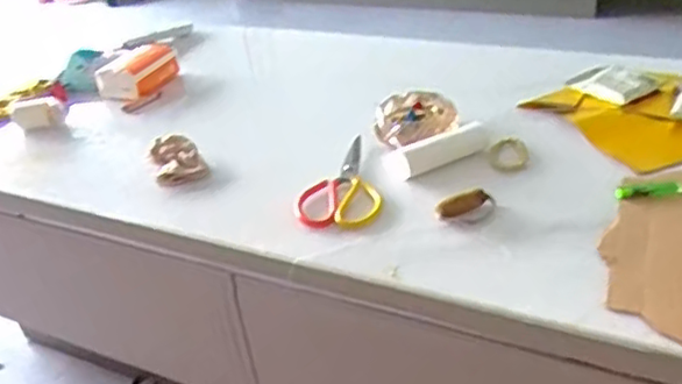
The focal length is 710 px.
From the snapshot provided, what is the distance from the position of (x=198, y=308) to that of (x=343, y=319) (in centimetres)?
21.1

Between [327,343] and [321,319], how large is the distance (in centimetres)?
5.7

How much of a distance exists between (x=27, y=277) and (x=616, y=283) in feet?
3.38

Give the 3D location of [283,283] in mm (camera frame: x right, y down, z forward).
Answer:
(-77, 122, 944)

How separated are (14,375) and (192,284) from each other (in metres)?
0.62

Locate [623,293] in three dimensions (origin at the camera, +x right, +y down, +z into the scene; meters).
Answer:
(0.291, 0.105, 0.729)

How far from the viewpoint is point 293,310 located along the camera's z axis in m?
0.99

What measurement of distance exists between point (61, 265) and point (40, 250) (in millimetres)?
57

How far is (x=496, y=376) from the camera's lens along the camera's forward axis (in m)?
1.07

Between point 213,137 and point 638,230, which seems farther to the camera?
point 213,137

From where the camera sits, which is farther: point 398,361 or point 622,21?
point 622,21

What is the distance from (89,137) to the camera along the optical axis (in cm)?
122.7

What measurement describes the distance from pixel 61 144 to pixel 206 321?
0.46m

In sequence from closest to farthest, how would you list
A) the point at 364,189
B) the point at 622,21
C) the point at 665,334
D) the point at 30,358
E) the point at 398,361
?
the point at 665,334, the point at 364,189, the point at 398,361, the point at 30,358, the point at 622,21

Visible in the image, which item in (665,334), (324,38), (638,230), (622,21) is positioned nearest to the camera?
(665,334)

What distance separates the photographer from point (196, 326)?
1.06 meters

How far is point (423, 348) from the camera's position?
3.526 ft

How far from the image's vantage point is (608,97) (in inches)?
40.70

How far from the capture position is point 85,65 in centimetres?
132.3

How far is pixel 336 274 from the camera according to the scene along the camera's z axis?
81.6cm

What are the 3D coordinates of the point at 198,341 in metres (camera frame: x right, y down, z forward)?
(-0.219, 0.230, 1.087)

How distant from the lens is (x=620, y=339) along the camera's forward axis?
2.276 ft

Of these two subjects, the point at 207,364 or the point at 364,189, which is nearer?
the point at 364,189
